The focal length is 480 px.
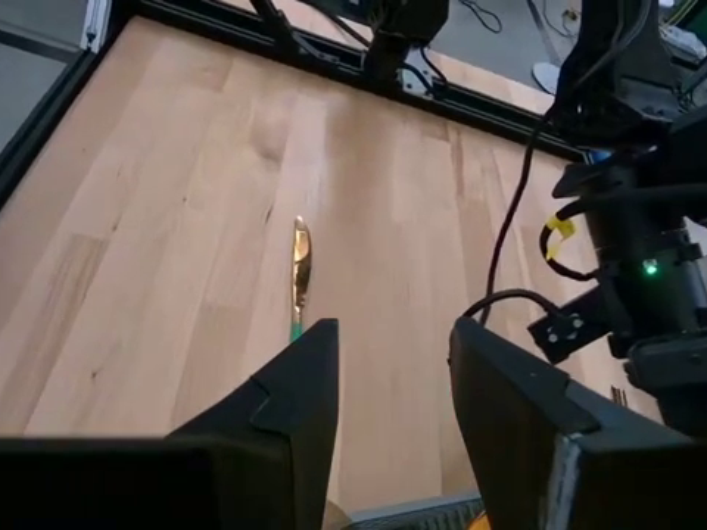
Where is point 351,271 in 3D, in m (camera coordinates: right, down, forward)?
(-0.002, 0.007, 0.517)

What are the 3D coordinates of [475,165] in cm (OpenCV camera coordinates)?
(17.8, -14.5, 70.5)

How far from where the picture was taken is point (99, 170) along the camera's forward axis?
48.5 cm

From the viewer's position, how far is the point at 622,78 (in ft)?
1.054

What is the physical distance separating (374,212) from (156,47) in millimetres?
360

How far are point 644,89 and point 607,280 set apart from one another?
13.1cm

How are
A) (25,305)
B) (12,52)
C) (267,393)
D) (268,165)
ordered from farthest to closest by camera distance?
(12,52), (268,165), (25,305), (267,393)

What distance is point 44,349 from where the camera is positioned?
0.372 m

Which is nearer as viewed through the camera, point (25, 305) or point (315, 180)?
point (25, 305)

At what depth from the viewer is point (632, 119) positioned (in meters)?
0.310

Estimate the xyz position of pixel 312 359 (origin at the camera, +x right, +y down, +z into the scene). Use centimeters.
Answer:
(-0.7, 1.6, 8.2)

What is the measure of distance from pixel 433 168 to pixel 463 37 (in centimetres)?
258.3

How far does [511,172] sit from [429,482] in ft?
1.576

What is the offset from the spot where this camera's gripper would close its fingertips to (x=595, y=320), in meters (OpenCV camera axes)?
(0.153, 0.019, 0.216)

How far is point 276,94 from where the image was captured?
647 mm

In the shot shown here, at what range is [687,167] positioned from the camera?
28.9 cm

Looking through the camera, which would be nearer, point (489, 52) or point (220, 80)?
point (220, 80)

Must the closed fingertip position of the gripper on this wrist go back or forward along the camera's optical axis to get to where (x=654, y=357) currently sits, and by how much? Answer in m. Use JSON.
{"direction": "forward", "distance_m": 0.163}

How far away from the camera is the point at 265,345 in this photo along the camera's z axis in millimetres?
436

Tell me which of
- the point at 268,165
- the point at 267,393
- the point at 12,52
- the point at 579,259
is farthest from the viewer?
the point at 12,52

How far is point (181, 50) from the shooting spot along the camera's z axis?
0.636 meters

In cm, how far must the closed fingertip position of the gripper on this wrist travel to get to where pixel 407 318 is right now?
40.2

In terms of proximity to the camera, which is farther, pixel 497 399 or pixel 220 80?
pixel 220 80

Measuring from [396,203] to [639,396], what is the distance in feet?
1.180

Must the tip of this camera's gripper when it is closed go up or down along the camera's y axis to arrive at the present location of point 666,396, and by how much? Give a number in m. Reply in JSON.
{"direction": "down", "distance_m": 0.063}

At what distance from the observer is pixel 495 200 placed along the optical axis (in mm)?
672

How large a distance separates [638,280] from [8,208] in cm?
51.3
